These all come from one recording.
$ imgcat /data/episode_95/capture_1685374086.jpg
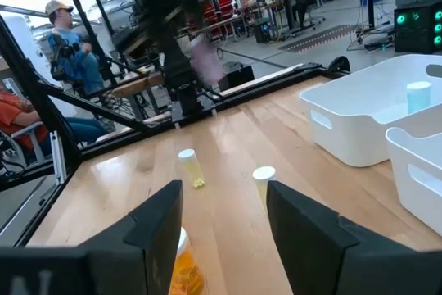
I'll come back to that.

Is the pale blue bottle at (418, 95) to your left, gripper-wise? No
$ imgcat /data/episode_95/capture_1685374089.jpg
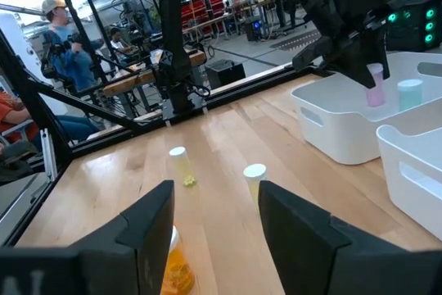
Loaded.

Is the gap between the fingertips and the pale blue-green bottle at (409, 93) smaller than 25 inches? Yes
